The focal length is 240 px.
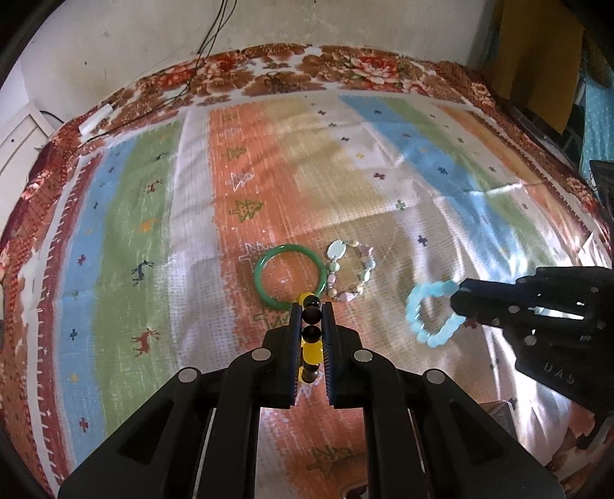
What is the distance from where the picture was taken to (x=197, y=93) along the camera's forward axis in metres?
0.49

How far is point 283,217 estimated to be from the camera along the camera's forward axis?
0.908 ft

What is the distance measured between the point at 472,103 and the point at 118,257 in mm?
1182

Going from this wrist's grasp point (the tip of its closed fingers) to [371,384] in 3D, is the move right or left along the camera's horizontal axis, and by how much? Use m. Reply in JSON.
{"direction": "right", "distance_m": 0.019}

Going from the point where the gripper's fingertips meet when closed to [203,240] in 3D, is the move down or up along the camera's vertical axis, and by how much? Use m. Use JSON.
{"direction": "up", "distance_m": 0.049}

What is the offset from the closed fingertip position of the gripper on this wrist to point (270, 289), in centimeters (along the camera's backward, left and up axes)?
(-9.8, 4.0, 0.0)

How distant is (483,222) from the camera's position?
288 mm

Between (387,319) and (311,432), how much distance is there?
0.13 metres

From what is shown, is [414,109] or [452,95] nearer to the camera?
[414,109]

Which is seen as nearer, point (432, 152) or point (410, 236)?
point (410, 236)

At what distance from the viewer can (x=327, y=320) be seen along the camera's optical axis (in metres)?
0.10

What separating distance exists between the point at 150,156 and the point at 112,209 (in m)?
0.14

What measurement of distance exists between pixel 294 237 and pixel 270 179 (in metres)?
0.10

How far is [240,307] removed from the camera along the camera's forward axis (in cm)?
21.5

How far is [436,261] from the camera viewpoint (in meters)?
0.25

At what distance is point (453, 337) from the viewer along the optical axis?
20.2 cm

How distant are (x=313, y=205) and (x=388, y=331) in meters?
0.17

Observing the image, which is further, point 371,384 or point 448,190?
point 448,190

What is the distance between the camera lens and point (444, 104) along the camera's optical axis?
0.59 metres

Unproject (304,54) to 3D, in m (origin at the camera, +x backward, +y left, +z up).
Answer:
(-0.583, 0.022, 0.667)

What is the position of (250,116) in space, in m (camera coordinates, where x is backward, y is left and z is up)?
(-0.412, 0.124, 0.278)

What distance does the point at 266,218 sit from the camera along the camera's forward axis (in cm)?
27.5

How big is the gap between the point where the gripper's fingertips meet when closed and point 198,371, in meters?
0.08

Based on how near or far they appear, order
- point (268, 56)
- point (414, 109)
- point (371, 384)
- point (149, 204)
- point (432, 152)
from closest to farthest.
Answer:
point (371, 384), point (149, 204), point (432, 152), point (414, 109), point (268, 56)

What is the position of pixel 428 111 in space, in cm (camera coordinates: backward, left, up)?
(-51.9, -33.3, 40.0)

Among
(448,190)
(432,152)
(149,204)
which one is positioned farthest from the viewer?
(432,152)

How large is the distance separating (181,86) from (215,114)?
0.29 m
